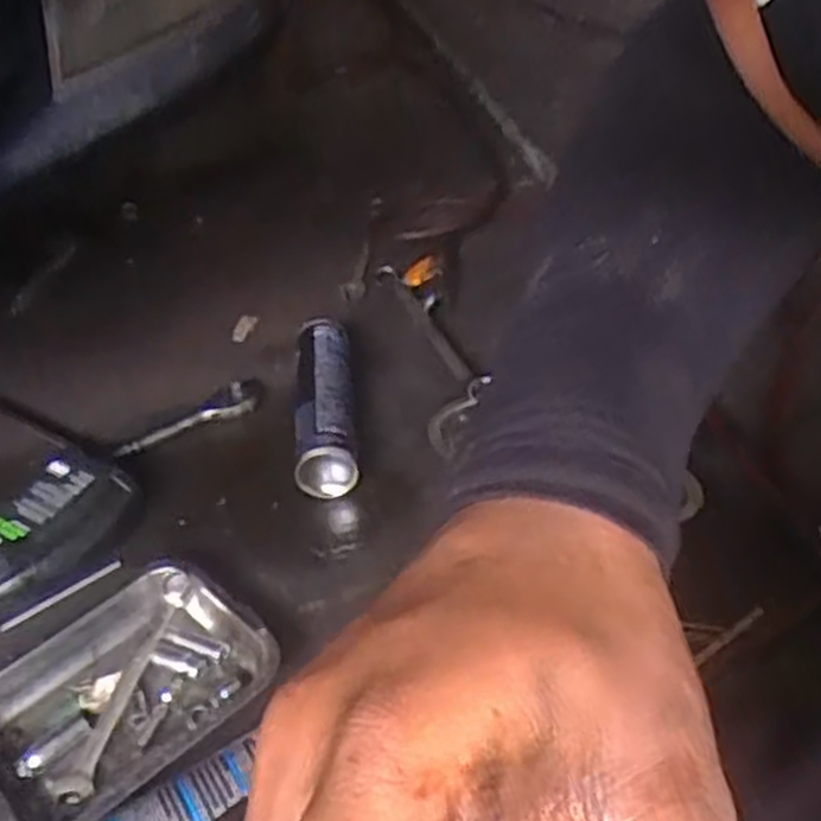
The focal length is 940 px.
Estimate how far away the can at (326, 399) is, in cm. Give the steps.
Endpoints: (327, 318), (326, 501)
Actual size ≈ 20.4 cm
Size in the image = √((327 - 326)² + (501 - 318)²) = 183 px
Distance from the camera = focal length × actual size / size in the image = 940 × 20.4 / 183 = 104.8 cm
